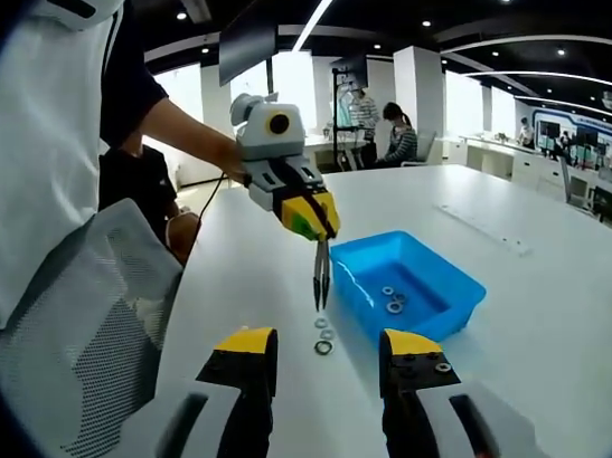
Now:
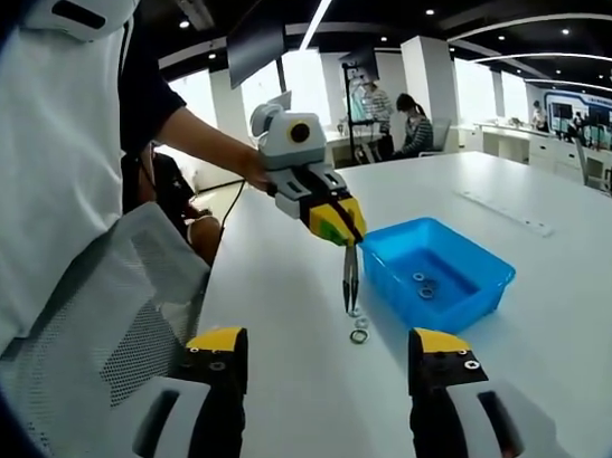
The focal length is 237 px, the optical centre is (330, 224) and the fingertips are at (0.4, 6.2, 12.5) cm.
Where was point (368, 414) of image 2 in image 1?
[331, 426]
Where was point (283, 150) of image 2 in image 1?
[261, 140]
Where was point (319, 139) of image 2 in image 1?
[298, 132]
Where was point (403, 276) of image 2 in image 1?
[371, 289]
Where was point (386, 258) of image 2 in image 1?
[355, 270]
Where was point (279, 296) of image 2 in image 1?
[248, 300]
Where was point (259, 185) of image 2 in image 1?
[235, 177]
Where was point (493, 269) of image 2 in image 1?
[465, 288]
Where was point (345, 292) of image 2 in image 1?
[316, 290]
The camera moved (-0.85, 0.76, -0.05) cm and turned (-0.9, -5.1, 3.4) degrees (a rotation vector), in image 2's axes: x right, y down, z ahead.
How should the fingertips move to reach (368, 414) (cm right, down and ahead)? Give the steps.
Same point in image 1: (331, 426)
Lens distortion: too large to triangulate
Depth ≈ 14.0 cm
Right of the camera ≈ 3.0 cm
Down from the camera ≈ 15.0 cm
From the fingertips = (right, down, depth) − fingertips = (3.0, 15.0, 14.0) − (0.4, 6.2, 12.5) = (2.6, 8.8, 1.5) cm
Between the fingers? no
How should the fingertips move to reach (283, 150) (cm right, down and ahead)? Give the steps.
Same point in image 1: (261, 140)
Lens distortion: small
Without the rotation = (261, 140) rotated by (0.9, 5.1, -3.4) degrees = (278, 141)
Parallax in y = 141 − 150 = -9 px, too small to triangulate
Depth ≈ 24.9 cm
Right of the camera ≈ -5.2 cm
Down from the camera ≈ -8.3 cm
From the fingertips = (right, down, depth) − fingertips = (-5.2, -8.3, 24.9) − (0.4, 6.2, 12.5) = (-5.6, -14.5, 12.4) cm
Between the fingers? no
